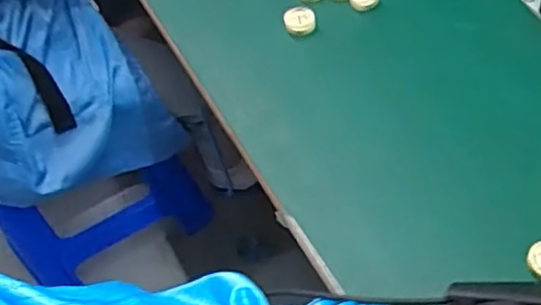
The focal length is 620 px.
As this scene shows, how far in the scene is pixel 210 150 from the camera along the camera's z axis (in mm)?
1209

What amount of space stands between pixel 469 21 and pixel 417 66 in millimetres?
82

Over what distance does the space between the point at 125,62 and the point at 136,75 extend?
24 mm

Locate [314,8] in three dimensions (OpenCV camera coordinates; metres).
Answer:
(0.052, -0.154, 0.694)

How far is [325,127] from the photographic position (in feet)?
1.98

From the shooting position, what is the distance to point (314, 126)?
0.60 m

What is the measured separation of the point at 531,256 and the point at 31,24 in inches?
30.35

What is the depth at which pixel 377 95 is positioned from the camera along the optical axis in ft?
2.00

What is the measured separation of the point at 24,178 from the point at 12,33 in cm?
23.3

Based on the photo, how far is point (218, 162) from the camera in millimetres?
1257

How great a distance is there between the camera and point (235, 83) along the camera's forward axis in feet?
2.11

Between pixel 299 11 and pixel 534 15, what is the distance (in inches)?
9.85

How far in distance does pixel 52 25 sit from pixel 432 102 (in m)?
0.64

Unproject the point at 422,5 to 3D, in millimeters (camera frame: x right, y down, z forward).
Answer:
(165, -159, 671)

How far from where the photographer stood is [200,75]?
0.66 meters

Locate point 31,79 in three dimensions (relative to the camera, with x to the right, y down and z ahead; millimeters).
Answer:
(-330, -99, 981)

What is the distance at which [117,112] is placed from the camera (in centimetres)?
106.5

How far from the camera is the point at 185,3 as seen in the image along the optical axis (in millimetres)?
727
